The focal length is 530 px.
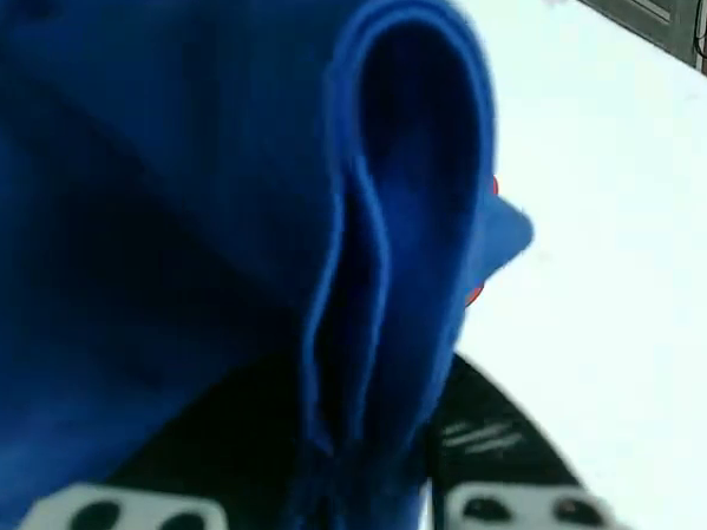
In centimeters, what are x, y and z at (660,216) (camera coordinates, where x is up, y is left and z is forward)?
(2.7, -17.1, 30.4)

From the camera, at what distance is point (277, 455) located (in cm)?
9.2

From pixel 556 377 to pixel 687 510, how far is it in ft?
0.395

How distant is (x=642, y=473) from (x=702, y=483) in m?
0.048

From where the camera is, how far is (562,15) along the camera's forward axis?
0.927ft

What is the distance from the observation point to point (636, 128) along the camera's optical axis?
0.300m

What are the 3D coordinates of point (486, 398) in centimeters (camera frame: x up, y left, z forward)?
(-2.7, -2.7, 10.8)

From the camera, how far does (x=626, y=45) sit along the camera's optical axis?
0.980 ft

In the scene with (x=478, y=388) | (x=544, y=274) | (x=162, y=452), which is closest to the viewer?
(x=162, y=452)

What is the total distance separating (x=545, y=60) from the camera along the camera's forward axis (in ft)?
0.911

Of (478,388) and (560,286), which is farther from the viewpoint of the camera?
(560,286)

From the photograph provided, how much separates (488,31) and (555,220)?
0.326 ft

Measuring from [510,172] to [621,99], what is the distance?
0.088 m

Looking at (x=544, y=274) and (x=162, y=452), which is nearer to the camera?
(x=162, y=452)

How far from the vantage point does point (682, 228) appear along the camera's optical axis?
0.310 meters

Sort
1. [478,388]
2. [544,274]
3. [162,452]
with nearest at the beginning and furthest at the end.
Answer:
[162,452] → [478,388] → [544,274]

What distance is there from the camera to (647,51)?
305 millimetres

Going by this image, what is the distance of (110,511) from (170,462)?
0.013 m

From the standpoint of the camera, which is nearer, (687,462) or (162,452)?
(162,452)

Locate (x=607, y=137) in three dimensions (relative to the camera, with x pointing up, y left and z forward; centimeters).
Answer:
(6.9, -13.6, 29.1)

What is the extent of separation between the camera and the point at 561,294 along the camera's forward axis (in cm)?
27.4

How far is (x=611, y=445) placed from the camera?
28.2cm

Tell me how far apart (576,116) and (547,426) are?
160 mm
